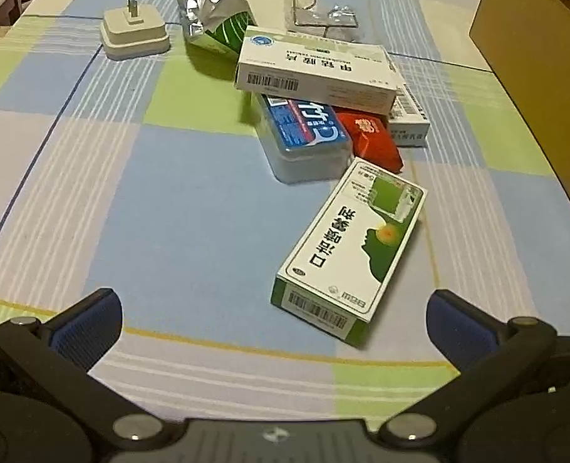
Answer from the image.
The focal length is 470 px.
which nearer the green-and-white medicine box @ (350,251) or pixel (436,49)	the green-and-white medicine box @ (350,251)
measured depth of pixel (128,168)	32 centimetres
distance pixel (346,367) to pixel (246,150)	18 centimetres
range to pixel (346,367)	25 centimetres
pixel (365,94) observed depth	34 centimetres
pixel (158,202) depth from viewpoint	30 centimetres
